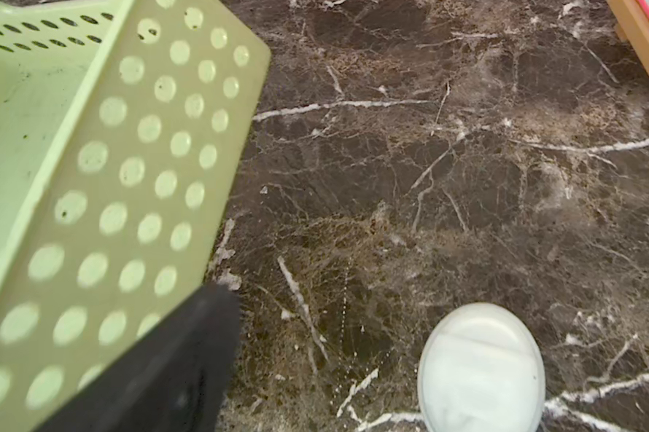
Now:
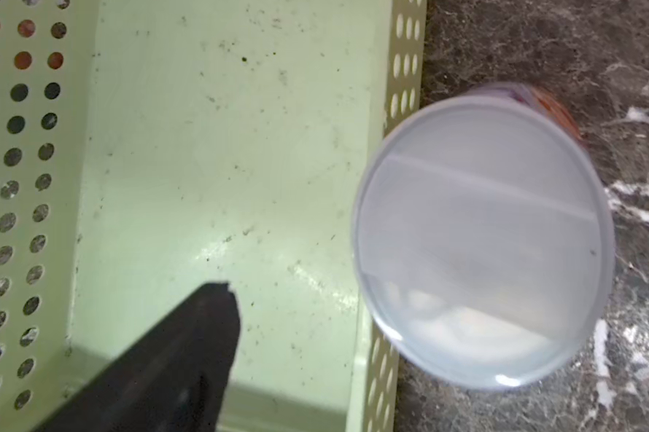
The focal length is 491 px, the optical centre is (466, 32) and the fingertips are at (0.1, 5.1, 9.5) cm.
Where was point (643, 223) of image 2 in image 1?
[584, 424]
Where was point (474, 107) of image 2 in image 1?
[477, 309]
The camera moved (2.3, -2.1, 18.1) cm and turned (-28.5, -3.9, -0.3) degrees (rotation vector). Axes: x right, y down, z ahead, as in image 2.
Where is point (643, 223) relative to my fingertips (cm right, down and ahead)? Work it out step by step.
Same point in image 1: (584, 424)
Lens distortion: small, but non-square pixels can throw off triangulation
Depth by eye: about 22.8 cm
Right of the camera: about 8.2 cm
Down from the camera: about 8.3 cm
From the fingertips = (right, down, depth) - fingertips = (8.2, 8.3, 22.8) - (0.1, 5.1, 9.5) = (8.1, 3.2, 13.3) cm
Would the fingertips close on that exact spot? no
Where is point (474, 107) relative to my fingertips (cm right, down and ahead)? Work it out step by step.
Same point in image 1: (477, 309)
Lens distortion: small, but non-square pixels can throw off triangulation
Depth by eye: about 12.2 cm
Right of the camera: about 0.2 cm
Down from the camera: about 1.7 cm
From the fingertips = (right, down, depth) - fingertips = (0.2, 1.7, 12.2) - (0.1, 5.1, 9.5) = (0.1, -3.4, 2.7) cm
Would the fingertips close on that exact spot? no
